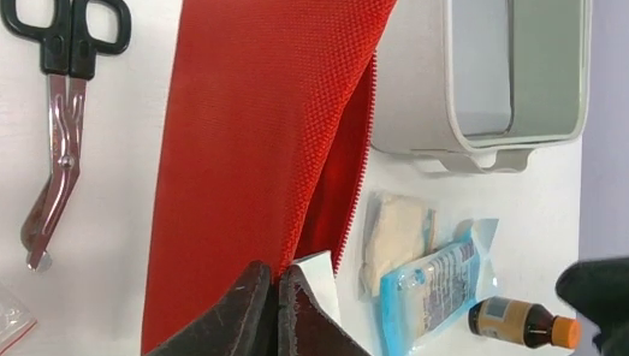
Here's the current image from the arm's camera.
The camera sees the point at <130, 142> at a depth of 285 mm.
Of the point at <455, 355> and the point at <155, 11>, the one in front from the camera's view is the point at <155, 11>.
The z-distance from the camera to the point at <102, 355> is 273 mm.
